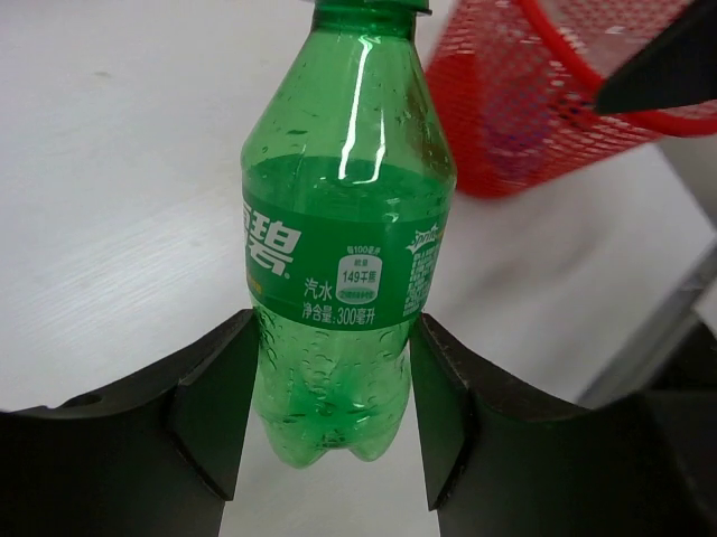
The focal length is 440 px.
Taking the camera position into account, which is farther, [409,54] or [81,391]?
[81,391]

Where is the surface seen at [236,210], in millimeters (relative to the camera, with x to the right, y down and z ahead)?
(-103, -56, 400)

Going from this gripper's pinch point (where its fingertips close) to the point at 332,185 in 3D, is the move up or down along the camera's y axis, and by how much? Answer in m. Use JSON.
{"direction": "up", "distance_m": 0.039}

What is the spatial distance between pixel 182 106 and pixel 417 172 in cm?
36.3

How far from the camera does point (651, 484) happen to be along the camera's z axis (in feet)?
0.105

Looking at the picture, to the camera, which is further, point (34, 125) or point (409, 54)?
point (34, 125)

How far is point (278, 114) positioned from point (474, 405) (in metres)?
0.088

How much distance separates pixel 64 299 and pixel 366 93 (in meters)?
0.333

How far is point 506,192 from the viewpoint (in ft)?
1.584

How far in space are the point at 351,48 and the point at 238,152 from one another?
32.9 centimetres

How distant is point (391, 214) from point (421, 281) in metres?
0.029

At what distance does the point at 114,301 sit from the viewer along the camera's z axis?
352 mm

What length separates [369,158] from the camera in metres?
0.110

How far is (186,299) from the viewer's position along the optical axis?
14.56 inches

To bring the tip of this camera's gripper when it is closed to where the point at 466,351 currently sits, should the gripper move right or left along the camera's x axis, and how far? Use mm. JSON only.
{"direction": "right", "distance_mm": 33}

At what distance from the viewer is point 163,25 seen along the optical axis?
417mm

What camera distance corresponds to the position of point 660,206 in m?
0.587

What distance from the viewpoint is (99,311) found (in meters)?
0.347

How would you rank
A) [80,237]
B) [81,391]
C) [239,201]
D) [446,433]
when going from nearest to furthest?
[446,433] → [81,391] → [80,237] → [239,201]

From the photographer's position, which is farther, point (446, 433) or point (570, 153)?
point (570, 153)

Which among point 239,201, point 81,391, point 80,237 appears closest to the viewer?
point 81,391

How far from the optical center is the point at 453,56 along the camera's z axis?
0.407 metres

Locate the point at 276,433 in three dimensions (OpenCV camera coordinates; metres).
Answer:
(-0.028, 0.061, 0.166)

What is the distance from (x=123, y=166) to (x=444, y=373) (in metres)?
0.376

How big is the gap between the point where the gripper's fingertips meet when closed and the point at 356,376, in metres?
0.020

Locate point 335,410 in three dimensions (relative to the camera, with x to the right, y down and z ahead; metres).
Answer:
(-0.005, 0.047, 0.150)

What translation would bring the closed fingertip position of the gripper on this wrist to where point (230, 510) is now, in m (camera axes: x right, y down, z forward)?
(-0.089, 0.171, 0.195)
